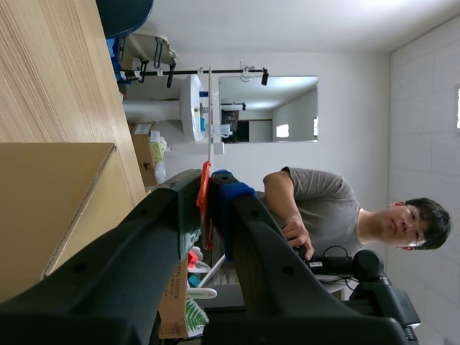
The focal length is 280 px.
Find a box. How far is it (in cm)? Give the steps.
Location: (141, 132)
Opposite edges: (142, 123), (145, 185)
Apparent span = √((145 − 142)² + (185 − 123)²) = 62 px
True span ≈ 48.6 cm
Depth = focal length × true span ÷ apparent span = 280 × 48.6 ÷ 62 = 219.5 cm
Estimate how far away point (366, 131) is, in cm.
248.0
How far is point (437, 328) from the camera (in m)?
2.042
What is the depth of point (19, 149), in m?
0.171
